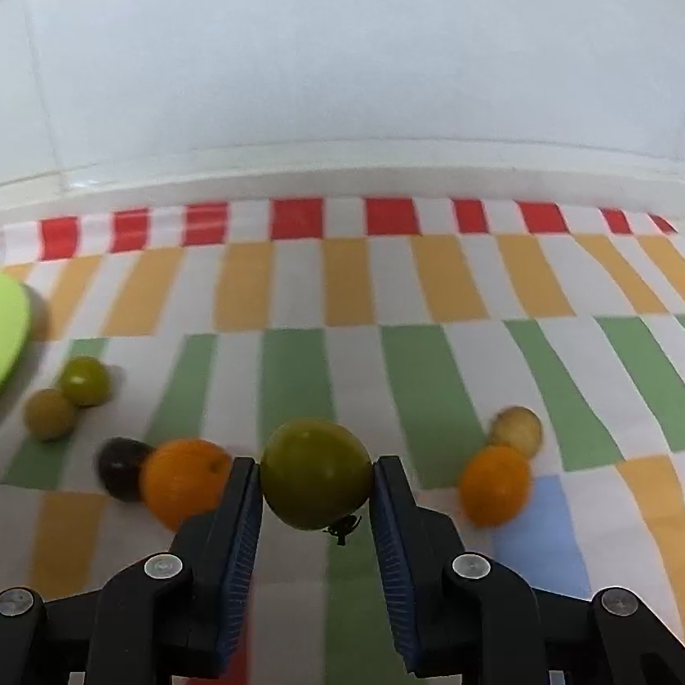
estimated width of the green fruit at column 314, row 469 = 1 inch
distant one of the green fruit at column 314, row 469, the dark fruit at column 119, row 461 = the dark fruit
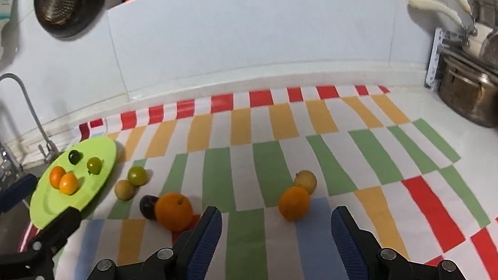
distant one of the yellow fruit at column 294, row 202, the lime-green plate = the lime-green plate
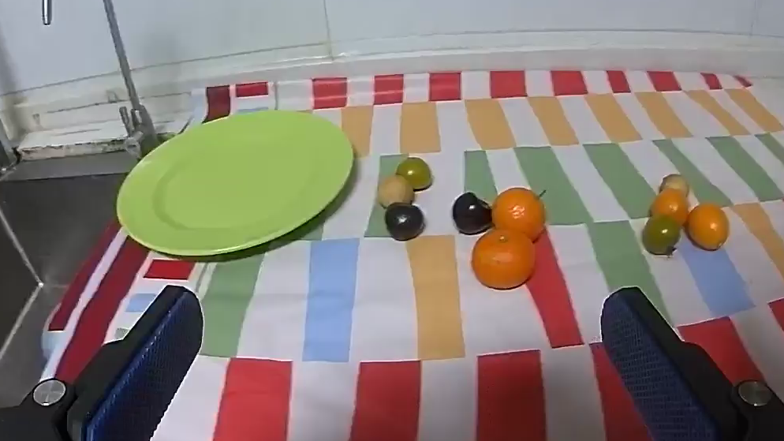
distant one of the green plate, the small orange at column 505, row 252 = the green plate
